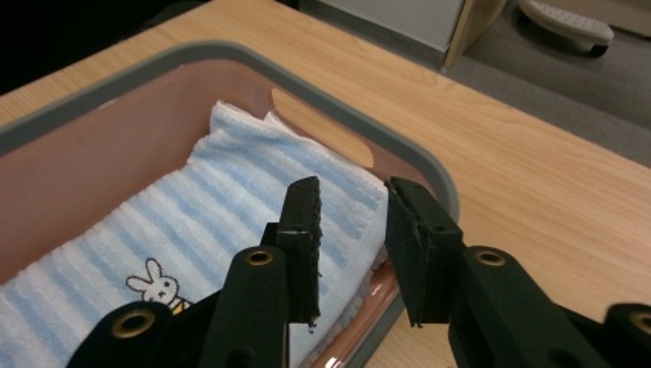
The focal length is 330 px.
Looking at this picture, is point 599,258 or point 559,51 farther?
point 559,51

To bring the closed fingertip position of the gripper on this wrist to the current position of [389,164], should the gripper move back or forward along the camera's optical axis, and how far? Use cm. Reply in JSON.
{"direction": "forward", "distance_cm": 6.1}

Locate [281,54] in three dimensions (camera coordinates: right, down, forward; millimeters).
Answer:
(-46, -137, 354)

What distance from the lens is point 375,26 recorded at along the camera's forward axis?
140.3cm

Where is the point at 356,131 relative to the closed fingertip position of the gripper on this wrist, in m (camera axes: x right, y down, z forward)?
(0.008, -0.034, 0.064)

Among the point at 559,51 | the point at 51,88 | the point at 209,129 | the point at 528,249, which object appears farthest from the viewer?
the point at 559,51

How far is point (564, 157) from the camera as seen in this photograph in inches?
10.91

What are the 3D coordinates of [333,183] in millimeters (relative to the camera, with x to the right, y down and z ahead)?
(5, 0, 195)

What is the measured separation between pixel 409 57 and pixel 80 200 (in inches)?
51.94

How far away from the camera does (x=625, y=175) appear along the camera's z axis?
0.267 metres

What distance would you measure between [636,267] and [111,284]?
1.064 feet

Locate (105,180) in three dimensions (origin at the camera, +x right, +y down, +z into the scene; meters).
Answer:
(-0.140, -0.002, 0.211)

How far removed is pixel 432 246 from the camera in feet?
0.242

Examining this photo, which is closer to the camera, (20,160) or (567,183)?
(20,160)

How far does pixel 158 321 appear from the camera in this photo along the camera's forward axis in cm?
5.7

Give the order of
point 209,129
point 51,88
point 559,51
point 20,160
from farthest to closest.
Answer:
point 559,51, point 51,88, point 209,129, point 20,160

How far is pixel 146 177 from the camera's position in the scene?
23.6 centimetres

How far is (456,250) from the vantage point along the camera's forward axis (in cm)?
7.4

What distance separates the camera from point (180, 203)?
21.0 centimetres

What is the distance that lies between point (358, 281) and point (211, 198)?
10.7 cm

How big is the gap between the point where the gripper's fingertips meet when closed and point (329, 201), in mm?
83

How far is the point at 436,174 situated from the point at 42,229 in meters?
0.223

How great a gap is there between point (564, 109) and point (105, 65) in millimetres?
1391

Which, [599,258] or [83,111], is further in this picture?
[599,258]

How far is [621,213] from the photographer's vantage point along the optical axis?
24.5cm

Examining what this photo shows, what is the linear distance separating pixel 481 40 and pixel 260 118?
1537 millimetres

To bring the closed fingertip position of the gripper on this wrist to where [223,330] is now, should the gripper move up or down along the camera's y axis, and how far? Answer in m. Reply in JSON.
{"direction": "down", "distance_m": 0.017}
